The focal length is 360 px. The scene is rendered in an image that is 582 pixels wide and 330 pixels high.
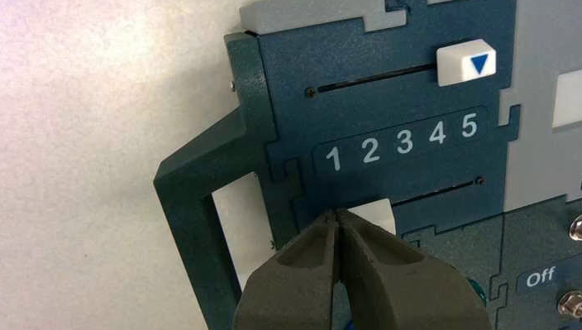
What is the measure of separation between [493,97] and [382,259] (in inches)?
3.74

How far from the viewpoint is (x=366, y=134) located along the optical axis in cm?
13.8

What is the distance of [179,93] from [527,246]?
0.673 feet

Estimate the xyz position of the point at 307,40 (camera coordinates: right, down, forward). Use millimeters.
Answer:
(6, -43, 122)

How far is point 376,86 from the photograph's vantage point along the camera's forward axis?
0.132 meters

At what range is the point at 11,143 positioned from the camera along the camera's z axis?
19.9 cm

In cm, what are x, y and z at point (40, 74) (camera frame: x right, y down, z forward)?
(-12.8, -4.7, 19.0)

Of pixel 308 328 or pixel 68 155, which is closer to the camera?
pixel 308 328

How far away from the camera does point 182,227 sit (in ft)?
0.455

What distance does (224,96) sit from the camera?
210 millimetres

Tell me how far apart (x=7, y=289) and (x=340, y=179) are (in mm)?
222

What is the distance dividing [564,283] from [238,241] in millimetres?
200

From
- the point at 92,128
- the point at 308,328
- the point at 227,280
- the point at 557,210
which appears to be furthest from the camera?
the point at 92,128

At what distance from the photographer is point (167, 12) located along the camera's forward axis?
7.46 inches

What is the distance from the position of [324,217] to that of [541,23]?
0.116 meters

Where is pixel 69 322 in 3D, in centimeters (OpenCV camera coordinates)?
(-14.6, 10.4, 24.4)

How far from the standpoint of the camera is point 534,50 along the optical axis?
13.9cm

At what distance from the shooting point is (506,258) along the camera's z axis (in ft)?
0.585

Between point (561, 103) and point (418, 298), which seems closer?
point (418, 298)

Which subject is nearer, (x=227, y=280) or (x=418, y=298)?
(x=418, y=298)

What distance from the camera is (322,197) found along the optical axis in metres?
0.145

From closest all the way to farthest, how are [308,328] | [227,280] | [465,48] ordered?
[308,328], [465,48], [227,280]

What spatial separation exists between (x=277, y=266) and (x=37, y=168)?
7.18 inches
